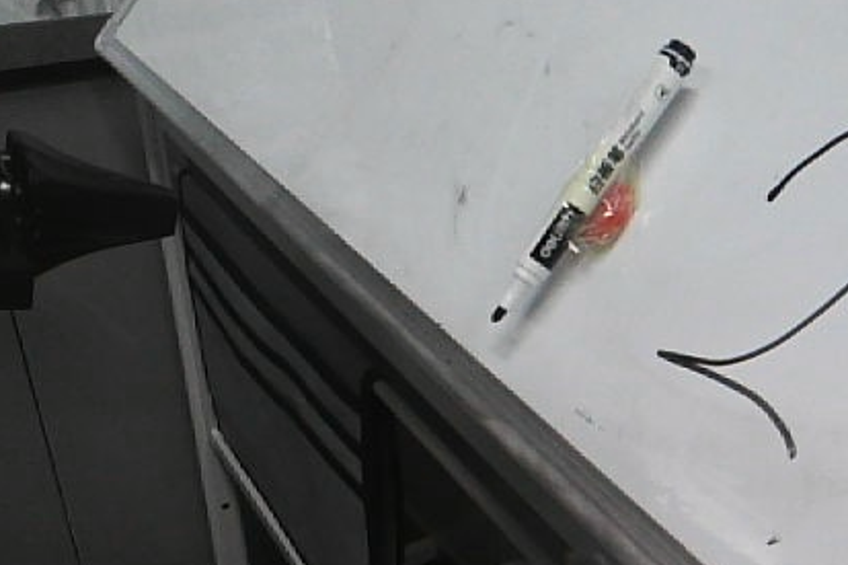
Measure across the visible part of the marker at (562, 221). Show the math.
Actual span ≈ 13.8 cm
Edges: (493, 321), (686, 45)
Span in the image = √((686 − 493)² + (321 − 45)²) = 337 px
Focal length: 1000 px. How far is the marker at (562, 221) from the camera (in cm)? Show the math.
Depth = focal length × actual span ÷ span in the image = 1000 × 13.8 ÷ 337 = 40.9 cm
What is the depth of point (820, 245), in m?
0.360
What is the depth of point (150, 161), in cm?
99.0
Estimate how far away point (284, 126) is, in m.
0.633
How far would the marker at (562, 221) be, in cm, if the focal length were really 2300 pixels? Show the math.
Depth = focal length × actual span ÷ span in the image = 2300 × 13.8 ÷ 337 = 94.2 cm
